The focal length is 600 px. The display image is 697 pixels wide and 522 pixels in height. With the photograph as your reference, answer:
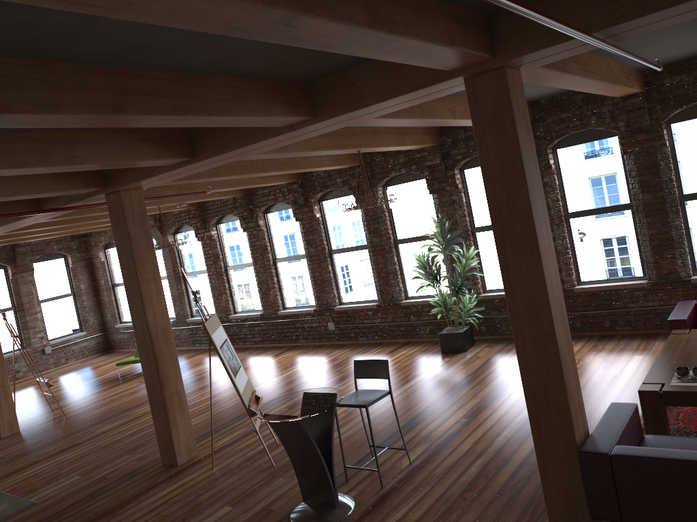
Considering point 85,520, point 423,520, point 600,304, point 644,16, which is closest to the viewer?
point 644,16

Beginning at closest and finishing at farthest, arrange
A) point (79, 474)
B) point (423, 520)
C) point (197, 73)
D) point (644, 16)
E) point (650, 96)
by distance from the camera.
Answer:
point (644, 16) → point (197, 73) → point (423, 520) → point (79, 474) → point (650, 96)

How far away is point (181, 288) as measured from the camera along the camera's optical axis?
13.9 metres

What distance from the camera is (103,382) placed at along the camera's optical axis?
39.6ft

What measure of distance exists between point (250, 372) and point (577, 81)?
23.8ft

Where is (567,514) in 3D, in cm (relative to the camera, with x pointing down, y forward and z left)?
(188, 403, -146)

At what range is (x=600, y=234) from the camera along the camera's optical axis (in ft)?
27.6

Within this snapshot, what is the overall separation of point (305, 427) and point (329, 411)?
0.35 meters

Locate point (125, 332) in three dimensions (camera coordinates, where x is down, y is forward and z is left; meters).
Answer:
(2.53, 15.41, 5.70)

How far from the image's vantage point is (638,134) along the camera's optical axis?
7744 millimetres

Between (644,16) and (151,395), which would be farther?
(151,395)

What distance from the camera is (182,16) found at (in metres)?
2.05

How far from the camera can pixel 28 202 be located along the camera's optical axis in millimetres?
7161

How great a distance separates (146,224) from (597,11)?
199 inches

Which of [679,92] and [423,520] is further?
[679,92]

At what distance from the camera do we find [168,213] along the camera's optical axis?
1362 cm

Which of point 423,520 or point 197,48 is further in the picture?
point 423,520

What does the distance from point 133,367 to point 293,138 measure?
9624 millimetres

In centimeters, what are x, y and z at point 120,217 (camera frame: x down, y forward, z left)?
(-17, 654, 247)

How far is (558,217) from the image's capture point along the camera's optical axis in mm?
8586

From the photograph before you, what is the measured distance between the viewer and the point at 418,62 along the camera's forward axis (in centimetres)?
343

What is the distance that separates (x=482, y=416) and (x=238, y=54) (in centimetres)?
453

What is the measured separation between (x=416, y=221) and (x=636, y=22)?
22.6ft
